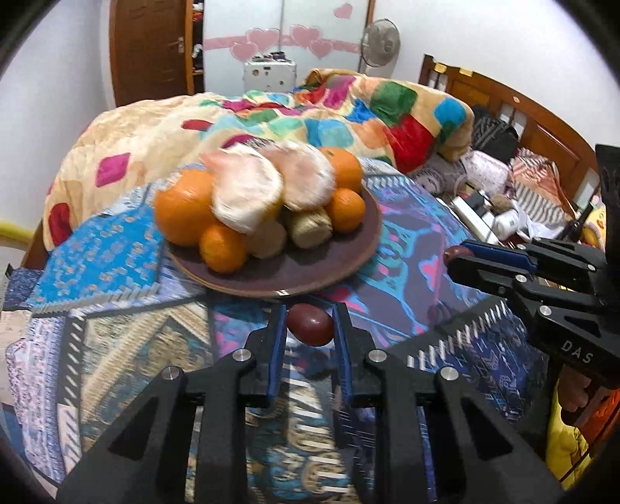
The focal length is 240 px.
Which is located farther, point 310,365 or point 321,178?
point 321,178

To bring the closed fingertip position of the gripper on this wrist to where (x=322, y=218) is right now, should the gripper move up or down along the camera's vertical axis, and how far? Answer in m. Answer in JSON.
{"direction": "up", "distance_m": 0.057}

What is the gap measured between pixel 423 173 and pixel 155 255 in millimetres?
653

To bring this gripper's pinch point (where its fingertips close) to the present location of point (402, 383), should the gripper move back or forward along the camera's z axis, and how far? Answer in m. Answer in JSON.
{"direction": "back", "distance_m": 0.068}

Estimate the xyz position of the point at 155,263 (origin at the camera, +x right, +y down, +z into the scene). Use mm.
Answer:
(-137, 12, 178)

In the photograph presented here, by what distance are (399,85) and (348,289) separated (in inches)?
27.03

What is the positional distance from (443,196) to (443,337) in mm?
647

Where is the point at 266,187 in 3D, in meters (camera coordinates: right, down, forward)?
(-0.030, -0.043, 0.155)

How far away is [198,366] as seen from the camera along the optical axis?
0.124m

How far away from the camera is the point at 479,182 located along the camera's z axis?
2.354 ft

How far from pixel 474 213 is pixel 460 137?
0.782 ft

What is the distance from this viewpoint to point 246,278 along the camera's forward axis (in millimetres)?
162

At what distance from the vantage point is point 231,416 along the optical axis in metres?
0.051

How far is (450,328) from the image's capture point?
0.497 feet

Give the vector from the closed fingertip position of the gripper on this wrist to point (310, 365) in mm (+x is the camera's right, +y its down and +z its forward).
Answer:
(0, 34, 2)

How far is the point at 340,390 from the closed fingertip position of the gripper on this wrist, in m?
0.051

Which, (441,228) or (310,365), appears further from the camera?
(441,228)

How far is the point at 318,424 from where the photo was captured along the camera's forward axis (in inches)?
4.17

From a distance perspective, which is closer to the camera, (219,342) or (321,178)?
(219,342)

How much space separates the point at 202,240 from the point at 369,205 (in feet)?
0.497

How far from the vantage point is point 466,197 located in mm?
597

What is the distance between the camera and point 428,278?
0.609ft

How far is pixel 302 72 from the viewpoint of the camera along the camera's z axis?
5.220 ft

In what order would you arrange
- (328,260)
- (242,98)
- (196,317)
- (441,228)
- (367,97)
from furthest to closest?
1. (242,98)
2. (367,97)
3. (441,228)
4. (328,260)
5. (196,317)

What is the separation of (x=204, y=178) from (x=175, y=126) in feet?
1.474

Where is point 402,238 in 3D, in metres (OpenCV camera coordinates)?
(0.089, -0.012, 0.220)

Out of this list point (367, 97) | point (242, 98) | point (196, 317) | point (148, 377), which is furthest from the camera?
point (242, 98)
